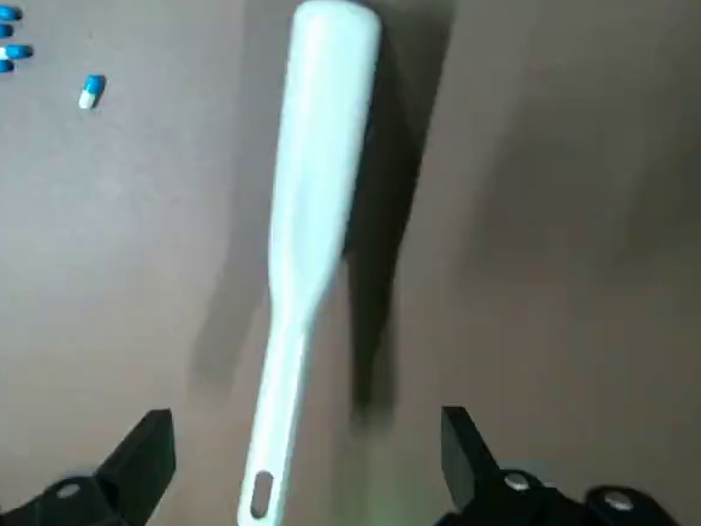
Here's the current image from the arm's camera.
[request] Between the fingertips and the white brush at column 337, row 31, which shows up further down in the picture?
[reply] the fingertips
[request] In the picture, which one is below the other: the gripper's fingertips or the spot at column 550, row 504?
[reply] the spot at column 550, row 504
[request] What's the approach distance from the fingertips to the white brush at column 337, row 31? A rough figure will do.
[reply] 3 inches
